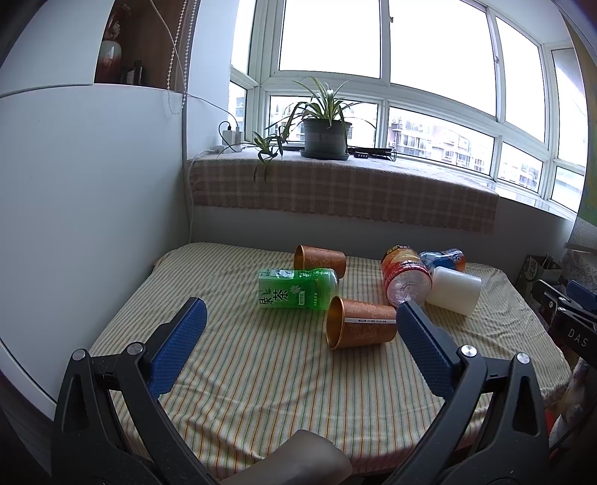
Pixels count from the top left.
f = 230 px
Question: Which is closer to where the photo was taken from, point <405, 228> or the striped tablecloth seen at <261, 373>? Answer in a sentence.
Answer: Measured from the camera, the closer of point <405, 228> and the striped tablecloth seen at <261, 373> is the striped tablecloth seen at <261, 373>.

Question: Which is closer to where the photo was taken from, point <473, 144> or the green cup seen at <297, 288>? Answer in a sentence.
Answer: Measured from the camera, the closer of point <473, 144> and the green cup seen at <297, 288> is the green cup seen at <297, 288>.

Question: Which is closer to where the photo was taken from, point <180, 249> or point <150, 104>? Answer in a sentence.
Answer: Measured from the camera, the closer of point <180, 249> and point <150, 104> is point <150, 104>.

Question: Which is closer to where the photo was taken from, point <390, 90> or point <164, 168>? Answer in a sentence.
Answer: Measured from the camera, the closer of point <390, 90> and point <164, 168> is point <164, 168>.

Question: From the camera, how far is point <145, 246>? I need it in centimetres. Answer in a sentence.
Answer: The distance from the camera to point <145, 246> comes out to 45.0 cm.

